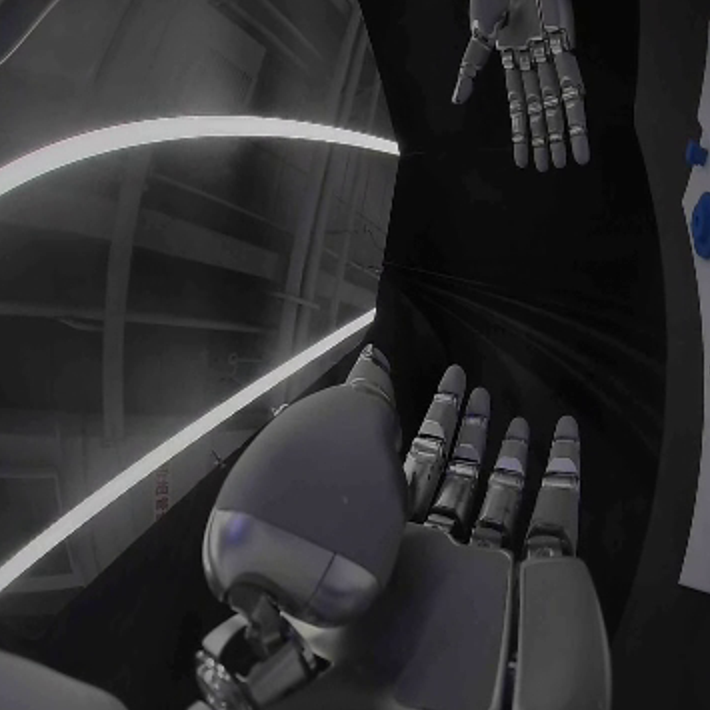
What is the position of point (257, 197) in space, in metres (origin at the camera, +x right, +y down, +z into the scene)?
(-0.823, -1.050, 2.081)

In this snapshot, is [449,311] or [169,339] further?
[169,339]

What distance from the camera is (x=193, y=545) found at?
0.618 meters

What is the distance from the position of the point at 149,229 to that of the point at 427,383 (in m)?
1.881

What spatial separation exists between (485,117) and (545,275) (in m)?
0.639

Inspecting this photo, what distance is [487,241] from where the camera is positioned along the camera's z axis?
1073 mm

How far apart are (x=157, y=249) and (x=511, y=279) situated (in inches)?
82.46

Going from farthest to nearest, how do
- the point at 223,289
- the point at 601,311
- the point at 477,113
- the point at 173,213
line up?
the point at 223,289, the point at 173,213, the point at 477,113, the point at 601,311

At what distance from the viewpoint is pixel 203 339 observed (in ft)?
6.581

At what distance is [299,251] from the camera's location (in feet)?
7.847

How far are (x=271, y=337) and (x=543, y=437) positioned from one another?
87.75 inches

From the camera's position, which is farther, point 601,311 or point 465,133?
point 465,133

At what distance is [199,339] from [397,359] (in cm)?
162.4

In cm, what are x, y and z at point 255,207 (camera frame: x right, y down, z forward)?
(-83.6, -98.1, 208.8)

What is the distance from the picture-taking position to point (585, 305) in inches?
31.74

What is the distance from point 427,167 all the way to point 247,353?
1832 millimetres

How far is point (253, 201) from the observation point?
206.8 cm

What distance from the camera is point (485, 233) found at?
1.080 meters

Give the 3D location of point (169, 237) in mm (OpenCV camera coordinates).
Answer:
(-1295, -655, 1607)

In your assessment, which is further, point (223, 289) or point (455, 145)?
point (223, 289)

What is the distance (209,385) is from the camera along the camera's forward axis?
2110 mm

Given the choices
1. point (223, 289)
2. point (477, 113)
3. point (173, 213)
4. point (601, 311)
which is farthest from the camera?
point (223, 289)

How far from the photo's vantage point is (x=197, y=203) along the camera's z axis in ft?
5.650
